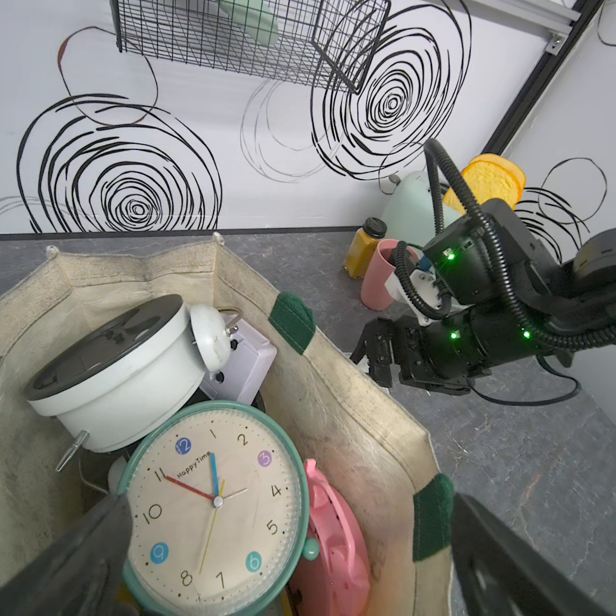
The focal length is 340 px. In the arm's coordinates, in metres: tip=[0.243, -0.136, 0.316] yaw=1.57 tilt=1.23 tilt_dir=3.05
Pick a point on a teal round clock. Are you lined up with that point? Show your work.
Teal round clock: pixel (213, 484)
Where the gripper would land if it went straight down: (223, 586)
Error right in the picture ≈ -0.015 m
Error up in the picture ≈ 0.050 m
Picture right, in the arm's axes = (cos(yaw), sin(yaw)) = (cos(1.57), sin(1.57)) = (0.001, 1.000)
Picture up, in the arm's axes = (-sin(yaw), cos(yaw)) = (-1.000, 0.001)
Move = error right · picture right + error up · picture up = -0.015 · (0.001, 1.000) + 0.050 · (-1.000, 0.001) = (-0.050, -0.015) m
Goal = tip + move = (0.243, -0.136) + (-0.050, -0.015) = (0.193, -0.151) m
Length of the move = √((-0.050)² + (-0.015)²) = 0.052 m
Lined up (within 0.02 m)? 0.052 ≥ 0.02, so no
